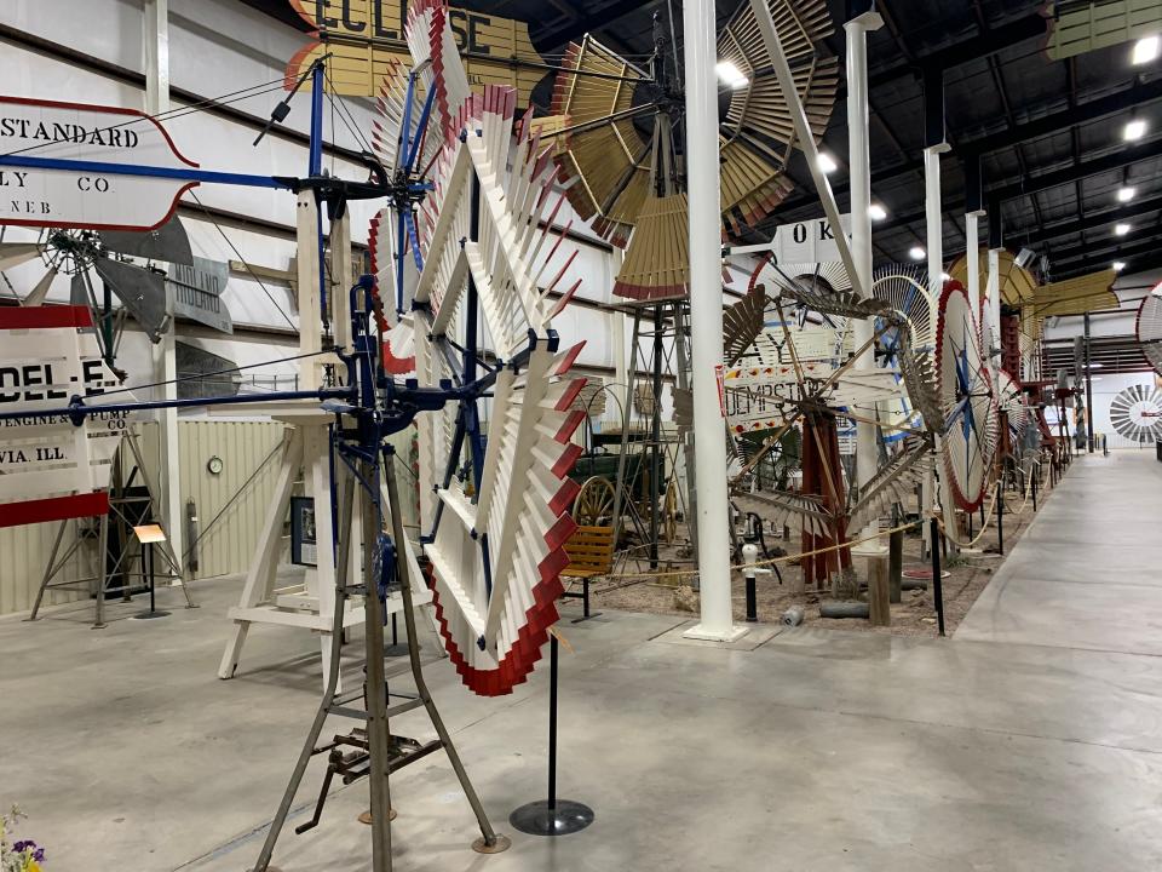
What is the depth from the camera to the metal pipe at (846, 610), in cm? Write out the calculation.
Edges: (818, 609), (869, 609)
Actual span parallel to the image plane ≈ 36.9 cm
Span in pixels = 869 − 818 = 51 px
Focal length ≈ 810 px
Distance = focal length × actual span / span in pixels = 810 × 36.9 / 51 = 586.1 cm
